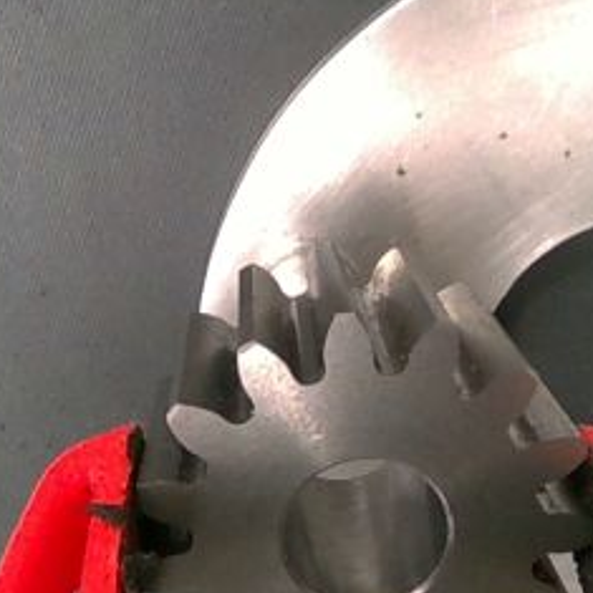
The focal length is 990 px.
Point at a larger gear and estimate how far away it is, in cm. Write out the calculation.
Pixel: (374, 513)
Edge pixels: (166, 422), (562, 552)
Size in pixels = √((562 − 166)² + (552 − 422)²) = 417 px
Actual size ≈ 3.7 cm
Distance from the camera = focal length × actual size ÷ size in pixels = 990 × 3.7 ÷ 417 = 8.8 cm
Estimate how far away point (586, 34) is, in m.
0.14
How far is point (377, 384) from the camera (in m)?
0.08
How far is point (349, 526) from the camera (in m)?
0.10
